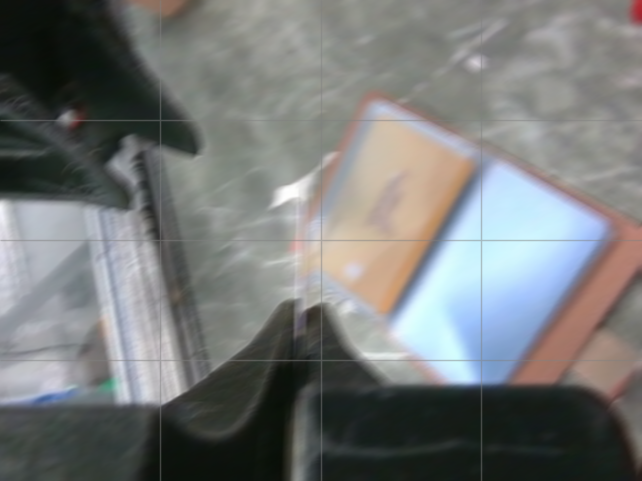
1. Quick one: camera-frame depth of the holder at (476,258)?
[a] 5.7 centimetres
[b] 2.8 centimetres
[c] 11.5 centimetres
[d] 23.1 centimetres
d
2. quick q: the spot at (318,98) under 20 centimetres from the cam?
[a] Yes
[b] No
b
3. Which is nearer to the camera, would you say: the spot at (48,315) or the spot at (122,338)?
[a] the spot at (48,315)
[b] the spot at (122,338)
b
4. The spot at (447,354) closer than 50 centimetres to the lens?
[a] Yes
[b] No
a
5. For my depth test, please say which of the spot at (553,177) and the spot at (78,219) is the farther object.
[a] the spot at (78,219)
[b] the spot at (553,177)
a
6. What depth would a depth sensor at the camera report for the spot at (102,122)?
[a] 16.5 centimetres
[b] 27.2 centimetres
b
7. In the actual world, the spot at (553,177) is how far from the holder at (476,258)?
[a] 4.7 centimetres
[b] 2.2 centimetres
a
